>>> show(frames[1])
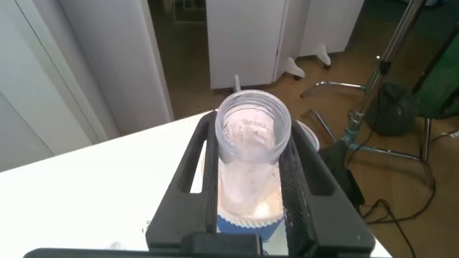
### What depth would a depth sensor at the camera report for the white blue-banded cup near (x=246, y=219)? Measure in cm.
Roughly 14.6 centimeters.

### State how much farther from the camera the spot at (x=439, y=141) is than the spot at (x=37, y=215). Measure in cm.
Roughly 95.4 centimeters.

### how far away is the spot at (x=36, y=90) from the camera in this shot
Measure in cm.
Roughly 65.1 centimeters.

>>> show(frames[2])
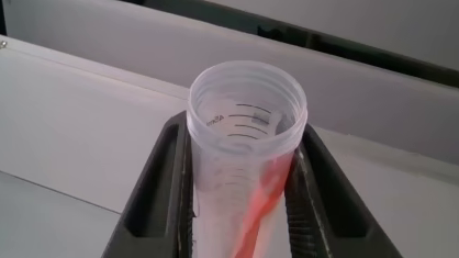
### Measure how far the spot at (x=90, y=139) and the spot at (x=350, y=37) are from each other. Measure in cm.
Roughly 102.0 centimeters.

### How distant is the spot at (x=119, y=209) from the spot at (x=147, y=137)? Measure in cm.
Roughly 30.1 centimeters.

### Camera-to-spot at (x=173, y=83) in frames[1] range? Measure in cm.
Roughly 155.8 centimeters.

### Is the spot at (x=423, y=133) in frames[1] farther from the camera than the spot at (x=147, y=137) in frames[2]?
Yes.

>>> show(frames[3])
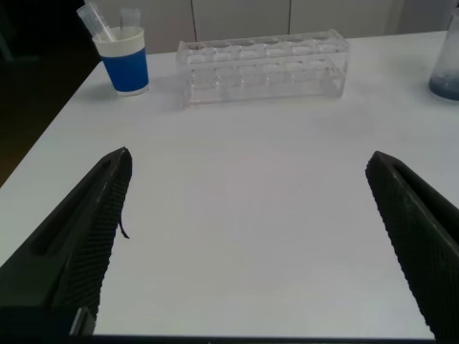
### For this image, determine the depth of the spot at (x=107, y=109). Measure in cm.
Roughly 47.4 centimeters.

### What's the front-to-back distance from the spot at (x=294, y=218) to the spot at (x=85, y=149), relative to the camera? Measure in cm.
Roughly 10.6 centimeters.

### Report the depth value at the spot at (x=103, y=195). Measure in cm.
Roughly 8.9 centimeters.

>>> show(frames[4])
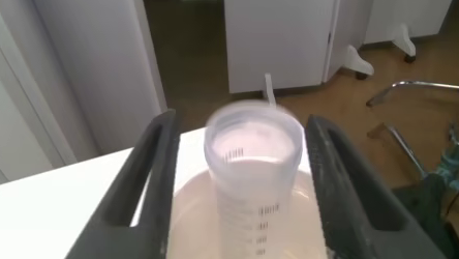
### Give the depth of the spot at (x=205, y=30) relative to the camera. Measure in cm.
Roughly 193.5 centimeters.

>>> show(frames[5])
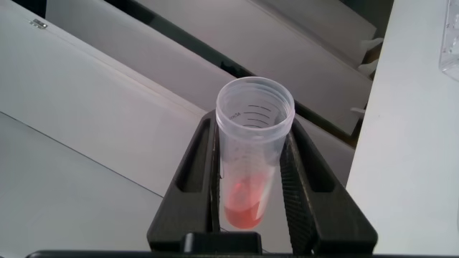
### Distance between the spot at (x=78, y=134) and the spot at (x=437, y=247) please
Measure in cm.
Roughly 103.9 centimeters.

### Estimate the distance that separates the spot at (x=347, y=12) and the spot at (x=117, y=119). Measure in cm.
Roughly 196.1 centimeters.

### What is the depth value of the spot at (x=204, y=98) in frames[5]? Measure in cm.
Roughly 103.3 centimeters.

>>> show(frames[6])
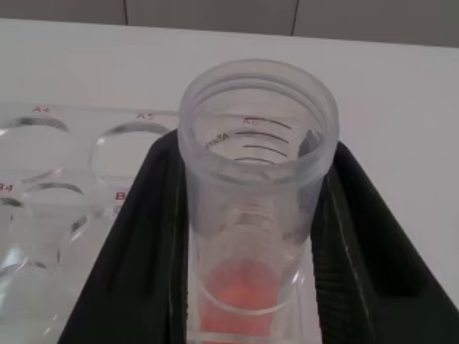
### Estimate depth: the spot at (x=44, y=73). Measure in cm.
Roughly 27.8 centimeters.

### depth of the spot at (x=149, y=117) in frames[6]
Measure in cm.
Roughly 25.3 centimeters.

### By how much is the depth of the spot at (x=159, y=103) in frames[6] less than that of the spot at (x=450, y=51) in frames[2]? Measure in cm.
109.9 centimeters.

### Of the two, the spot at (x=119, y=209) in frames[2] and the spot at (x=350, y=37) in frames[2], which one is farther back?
The spot at (x=350, y=37) in frames[2].

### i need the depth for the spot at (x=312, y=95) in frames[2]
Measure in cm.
Roughly 101.2 centimeters.

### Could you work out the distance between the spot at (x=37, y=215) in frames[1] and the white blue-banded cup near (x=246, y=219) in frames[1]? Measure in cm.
Roughly 22.2 centimeters.

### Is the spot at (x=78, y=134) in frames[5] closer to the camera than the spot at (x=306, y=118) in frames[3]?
No.

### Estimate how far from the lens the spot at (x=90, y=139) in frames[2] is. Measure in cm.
Roughly 89.1 centimeters.

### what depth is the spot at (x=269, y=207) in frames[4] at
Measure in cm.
Roughly 12.3 centimeters.

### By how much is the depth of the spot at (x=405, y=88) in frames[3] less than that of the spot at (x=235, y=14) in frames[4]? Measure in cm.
72.7 centimeters.

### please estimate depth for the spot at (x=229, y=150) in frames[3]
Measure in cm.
Roughly 37.8 centimeters.

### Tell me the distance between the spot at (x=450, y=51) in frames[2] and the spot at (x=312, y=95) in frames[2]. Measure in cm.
Roughly 69.9 centimeters.

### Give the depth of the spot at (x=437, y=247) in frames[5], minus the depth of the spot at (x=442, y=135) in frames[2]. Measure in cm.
-78.5 centimeters.

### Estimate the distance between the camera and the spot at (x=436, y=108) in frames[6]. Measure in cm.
Roughly 27.4 centimeters.

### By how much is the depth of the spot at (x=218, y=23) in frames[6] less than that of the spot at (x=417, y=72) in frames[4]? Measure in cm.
39.1 centimeters.

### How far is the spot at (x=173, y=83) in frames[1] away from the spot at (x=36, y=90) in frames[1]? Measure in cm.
Roughly 94.7 centimeters.

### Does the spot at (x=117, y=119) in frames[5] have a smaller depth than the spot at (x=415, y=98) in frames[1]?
Yes.

